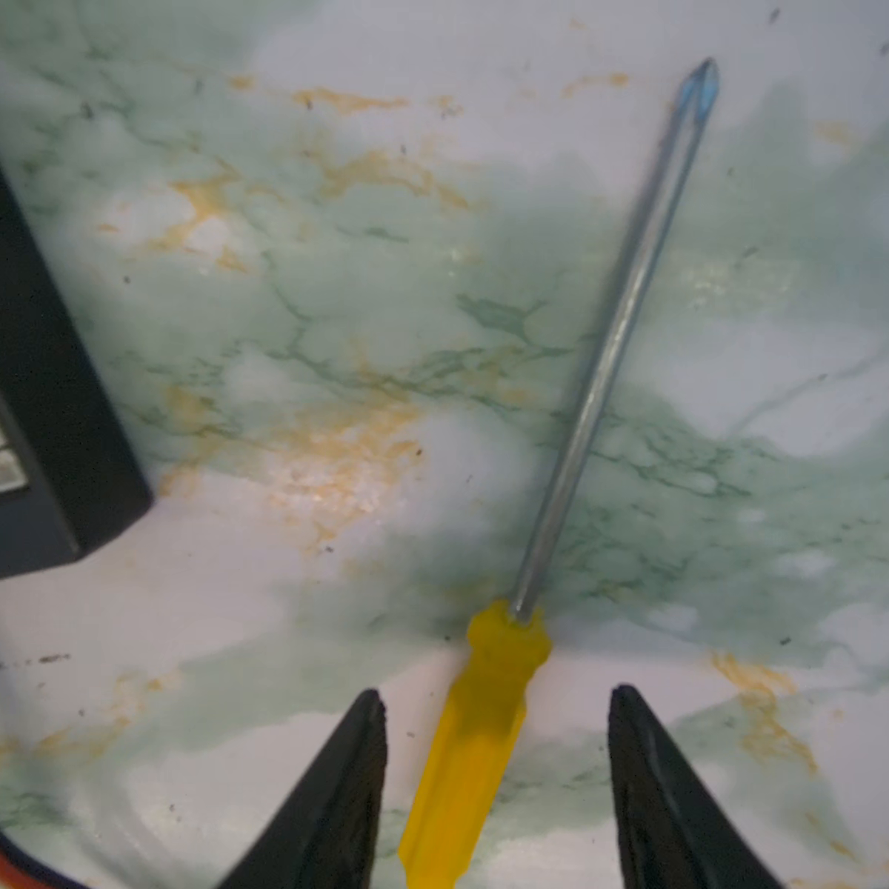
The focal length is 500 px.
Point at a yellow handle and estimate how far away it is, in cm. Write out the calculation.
Position in the image: (483, 714)
Edge pixels: (434, 738), (508, 762)
Span in the image = √((508 − 434)² + (762 − 738)²) = 78 px
True span ≈ 1.6 cm
Depth = focal length × true span ÷ span in the image = 500 × 1.6 ÷ 78 = 10.3 cm
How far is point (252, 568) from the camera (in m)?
0.108
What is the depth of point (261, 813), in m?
0.129
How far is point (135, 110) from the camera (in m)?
0.083
